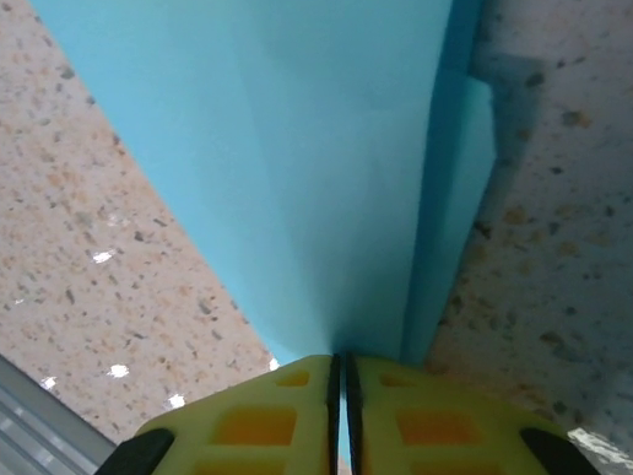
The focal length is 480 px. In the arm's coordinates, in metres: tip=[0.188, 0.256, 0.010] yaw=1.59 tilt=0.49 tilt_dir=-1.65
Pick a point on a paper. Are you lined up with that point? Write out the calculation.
Paper: pixel (254, 42)
Spot straight below the gripper: (348, 371)
Error right in the picture ≈ -0.015 m
Error up in the picture ≈ 0.061 m
Picture right, in the arm's axes = (cos(yaw), sin(yaw)) = (cos(1.59), sin(1.59)) = (-0.019, 1.000)
Picture up, in the arm's axes = (-sin(yaw), cos(yaw)) = (-1.000, -0.019)
Move = error right × picture right + error up × picture up = -0.015 × (-0.019, 1.000) + 0.061 × (-1.000, -0.019) = (-0.061, -0.016) m
Goal = tip + move = (0.188, 0.256) + (-0.061, -0.016) = (0.127, 0.240) m
Length of the move = √((-0.061)² + (-0.016)²) = 0.063 m
Lined up (within 0.02 m)? 0.063 ≥ 0.02, so no
